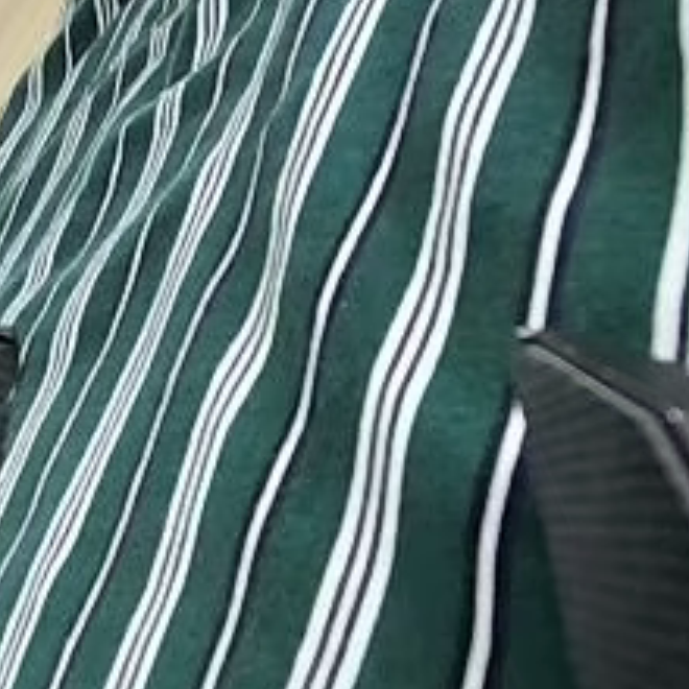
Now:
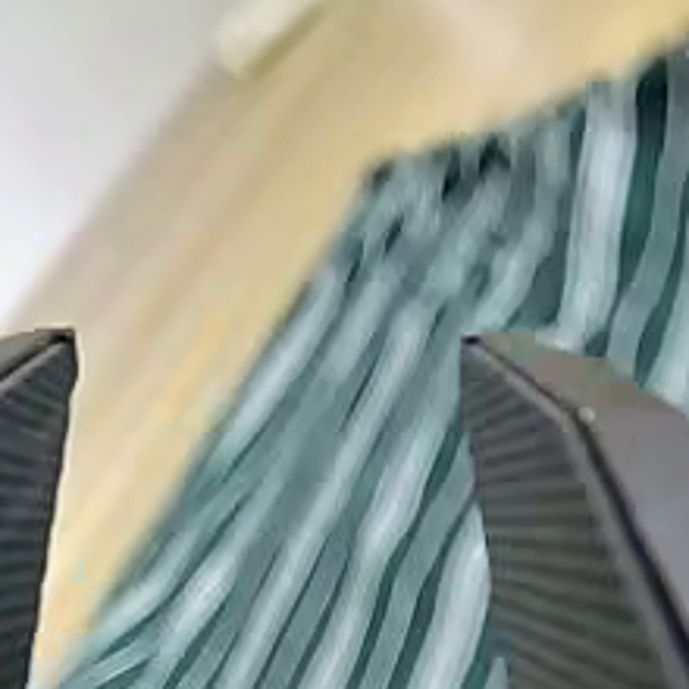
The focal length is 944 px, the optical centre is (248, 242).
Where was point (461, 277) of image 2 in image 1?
[125, 58]
